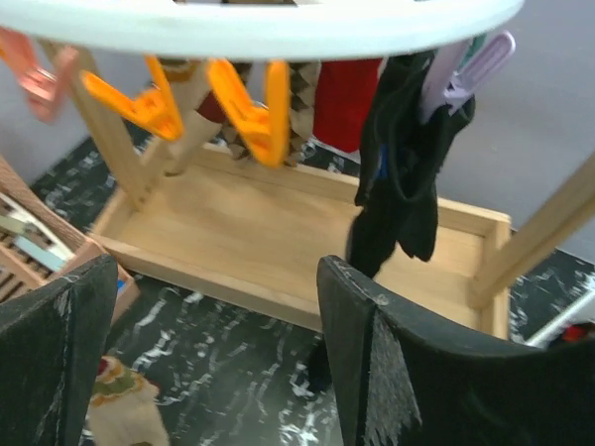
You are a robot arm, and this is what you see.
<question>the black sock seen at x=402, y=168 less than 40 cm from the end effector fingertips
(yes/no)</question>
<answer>Yes.</answer>
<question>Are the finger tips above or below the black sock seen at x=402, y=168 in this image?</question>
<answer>Below.</answer>
